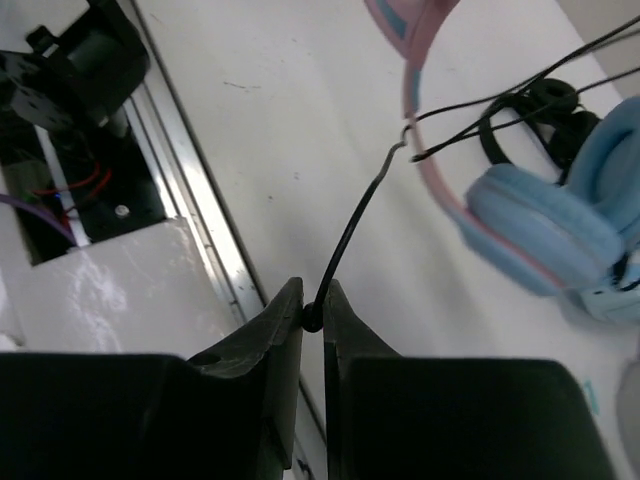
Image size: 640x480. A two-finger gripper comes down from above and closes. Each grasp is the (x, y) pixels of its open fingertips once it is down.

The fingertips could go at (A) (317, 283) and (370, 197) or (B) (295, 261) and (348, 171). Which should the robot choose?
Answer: A

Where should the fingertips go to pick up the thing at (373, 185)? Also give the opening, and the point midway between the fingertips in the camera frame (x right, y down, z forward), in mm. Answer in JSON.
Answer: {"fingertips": [[348, 199], [370, 216]], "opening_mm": 28, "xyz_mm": [31, -30, 397]}

